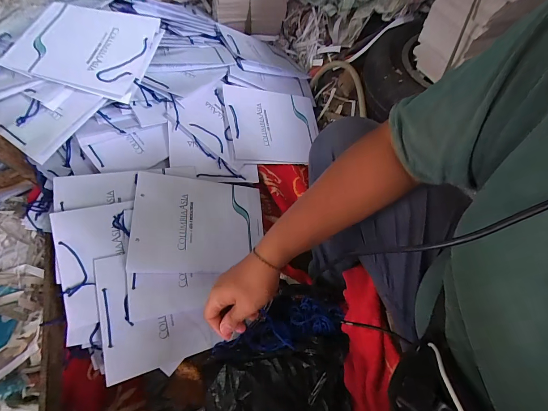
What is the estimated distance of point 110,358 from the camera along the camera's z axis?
1.927 ft

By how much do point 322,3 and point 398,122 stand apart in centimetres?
102.1

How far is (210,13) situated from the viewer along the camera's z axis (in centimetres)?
131.6

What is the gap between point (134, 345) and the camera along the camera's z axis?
1.996ft

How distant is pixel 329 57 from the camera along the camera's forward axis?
42.68 inches

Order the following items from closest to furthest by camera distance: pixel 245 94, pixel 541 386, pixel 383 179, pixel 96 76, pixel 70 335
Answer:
pixel 541 386 → pixel 383 179 → pixel 70 335 → pixel 96 76 → pixel 245 94

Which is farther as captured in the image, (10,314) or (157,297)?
(10,314)

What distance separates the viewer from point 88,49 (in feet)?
2.461

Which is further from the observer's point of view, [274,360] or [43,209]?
[43,209]

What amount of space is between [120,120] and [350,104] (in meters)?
0.751

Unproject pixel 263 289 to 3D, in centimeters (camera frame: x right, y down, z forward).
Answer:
(-1.4, 11.3, 38.4)

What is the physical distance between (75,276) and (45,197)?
29.8 cm

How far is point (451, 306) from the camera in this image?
0.306 metres

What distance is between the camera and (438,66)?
0.810 meters

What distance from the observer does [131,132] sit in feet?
2.631

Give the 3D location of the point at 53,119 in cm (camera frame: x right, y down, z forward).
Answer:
(-55.9, -21.8, 72.3)

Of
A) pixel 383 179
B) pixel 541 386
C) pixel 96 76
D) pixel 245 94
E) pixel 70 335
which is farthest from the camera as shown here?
pixel 245 94

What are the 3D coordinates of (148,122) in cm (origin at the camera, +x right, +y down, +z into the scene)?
(-35.9, -23.6, 81.7)

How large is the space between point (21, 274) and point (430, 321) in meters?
1.032

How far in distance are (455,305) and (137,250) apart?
62.0 cm

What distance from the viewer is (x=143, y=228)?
2.239 feet

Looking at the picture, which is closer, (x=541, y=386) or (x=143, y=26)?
(x=541, y=386)

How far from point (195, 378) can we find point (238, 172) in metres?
0.548
